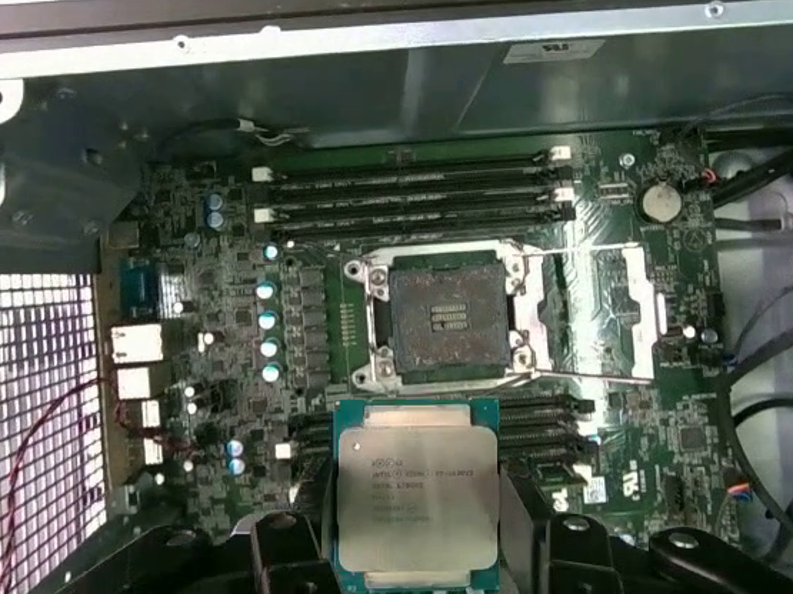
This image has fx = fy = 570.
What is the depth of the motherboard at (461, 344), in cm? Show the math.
Physical size: about 30.0 cm
Edge pixels: (114, 359), (720, 334)
Size in the image = sqrt((720 - 114)^2 + (359 - 334)^2) = 607 px
Depth = focal length * physical size / size in the image = 570 * 30.0 / 607 = 28.2 cm
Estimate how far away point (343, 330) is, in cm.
29.0
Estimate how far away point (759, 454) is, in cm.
30.4
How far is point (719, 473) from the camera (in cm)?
29.1
